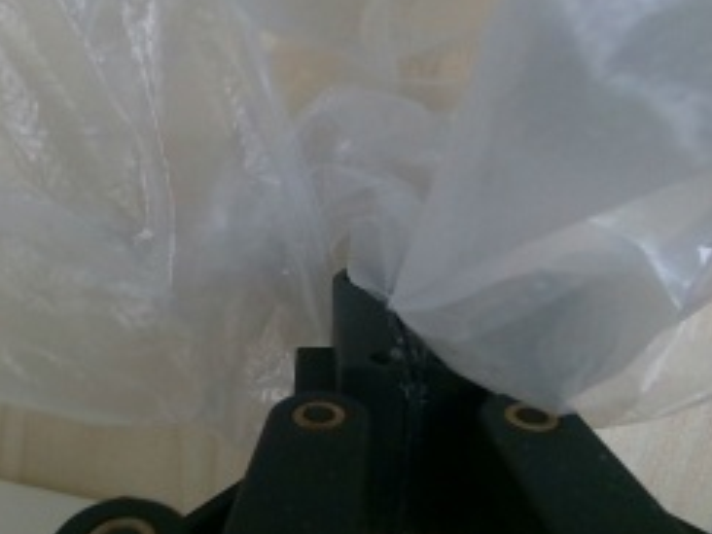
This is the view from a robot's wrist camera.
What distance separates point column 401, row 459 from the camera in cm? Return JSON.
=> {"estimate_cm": 8.1}
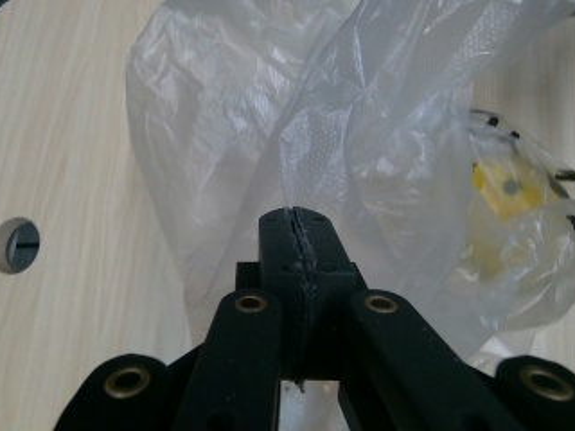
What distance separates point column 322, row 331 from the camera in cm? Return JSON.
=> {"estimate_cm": 8.2}
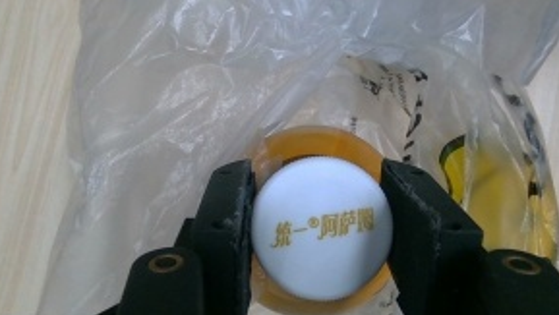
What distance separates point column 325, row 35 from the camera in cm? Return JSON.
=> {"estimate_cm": 19.8}
